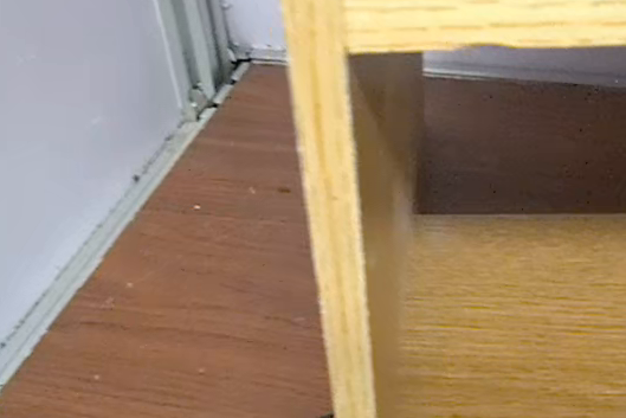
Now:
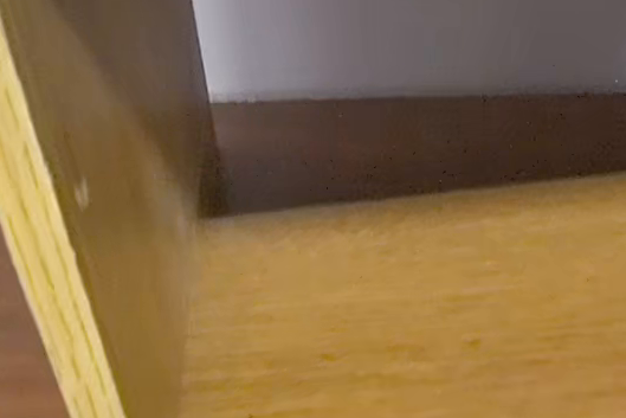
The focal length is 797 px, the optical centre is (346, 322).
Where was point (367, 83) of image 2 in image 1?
[564, 71]
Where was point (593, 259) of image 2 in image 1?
out of view
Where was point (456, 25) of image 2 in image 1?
out of view
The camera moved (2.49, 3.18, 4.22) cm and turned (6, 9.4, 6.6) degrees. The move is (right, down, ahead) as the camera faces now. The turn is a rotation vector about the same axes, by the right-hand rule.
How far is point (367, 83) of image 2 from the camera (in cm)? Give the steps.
In image 1: (564, 71)
Lens distortion: small, but non-square pixels can throw off triangulation
Depth by eye ≈ 47.5 cm
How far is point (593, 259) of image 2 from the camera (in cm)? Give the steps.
In image 1: out of view, so can't triangulate
Depth by eye ≈ 29.0 cm
